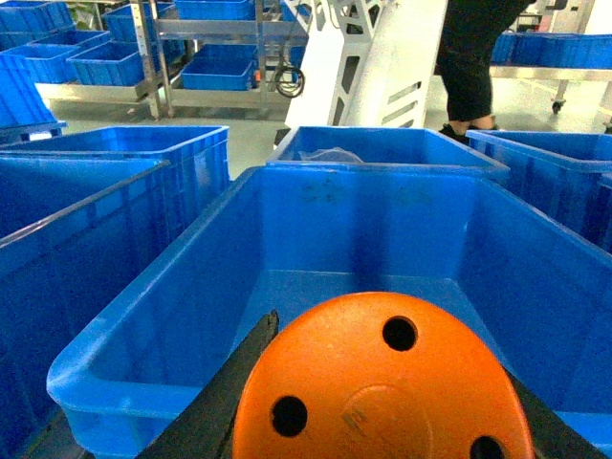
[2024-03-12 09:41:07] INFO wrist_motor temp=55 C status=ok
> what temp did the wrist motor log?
55 C
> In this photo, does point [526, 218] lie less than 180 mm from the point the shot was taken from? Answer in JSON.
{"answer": false}
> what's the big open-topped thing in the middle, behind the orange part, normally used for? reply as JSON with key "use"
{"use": "holding and carrying items"}
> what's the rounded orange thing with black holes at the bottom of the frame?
It looks like a rounded orange part with dark round holes, probably part of the gripper.
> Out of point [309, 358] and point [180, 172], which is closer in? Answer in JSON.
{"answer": "point [309, 358]"}
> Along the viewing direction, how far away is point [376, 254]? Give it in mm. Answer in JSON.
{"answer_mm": 563}
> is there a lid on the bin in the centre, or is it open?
It's open at the top, with no lid on.
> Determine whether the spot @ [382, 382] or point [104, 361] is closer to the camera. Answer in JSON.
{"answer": "spot @ [382, 382]"}
